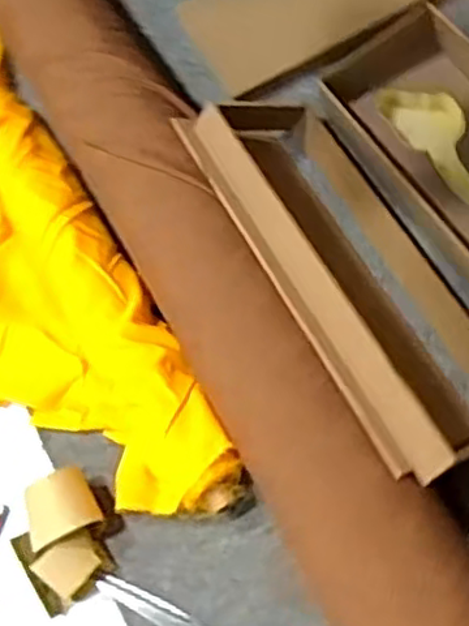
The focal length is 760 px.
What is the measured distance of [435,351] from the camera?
0.78 meters

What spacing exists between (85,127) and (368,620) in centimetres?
52.6

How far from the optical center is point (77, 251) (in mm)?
803

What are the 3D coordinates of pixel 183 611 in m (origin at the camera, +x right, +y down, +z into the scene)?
(-0.042, 0.256, 0.739)

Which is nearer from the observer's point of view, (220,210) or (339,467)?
(339,467)

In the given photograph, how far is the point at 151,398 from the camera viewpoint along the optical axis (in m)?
0.74

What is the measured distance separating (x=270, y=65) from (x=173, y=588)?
0.59m

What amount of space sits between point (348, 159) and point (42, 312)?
369mm

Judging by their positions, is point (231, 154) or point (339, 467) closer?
point (339, 467)

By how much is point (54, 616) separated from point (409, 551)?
33.3 centimetres

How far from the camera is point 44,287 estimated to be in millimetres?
829

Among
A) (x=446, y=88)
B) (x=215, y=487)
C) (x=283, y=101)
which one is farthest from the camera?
(x=283, y=101)

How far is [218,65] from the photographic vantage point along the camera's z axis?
3.097 ft

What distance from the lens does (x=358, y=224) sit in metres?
0.83

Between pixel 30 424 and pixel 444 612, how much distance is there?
0.43 meters

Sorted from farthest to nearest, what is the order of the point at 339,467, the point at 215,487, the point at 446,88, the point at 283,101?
1. the point at 283,101
2. the point at 446,88
3. the point at 215,487
4. the point at 339,467

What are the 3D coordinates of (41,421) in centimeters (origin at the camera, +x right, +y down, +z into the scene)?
(-18.9, 10.1, 80.7)

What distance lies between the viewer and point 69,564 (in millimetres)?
743

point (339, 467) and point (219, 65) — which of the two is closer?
point (339, 467)

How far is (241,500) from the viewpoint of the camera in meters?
0.75

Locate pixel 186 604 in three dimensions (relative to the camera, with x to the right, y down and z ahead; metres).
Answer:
(-0.039, 0.251, 0.740)

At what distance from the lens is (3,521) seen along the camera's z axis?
2.580 feet

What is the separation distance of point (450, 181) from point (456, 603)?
0.41 m
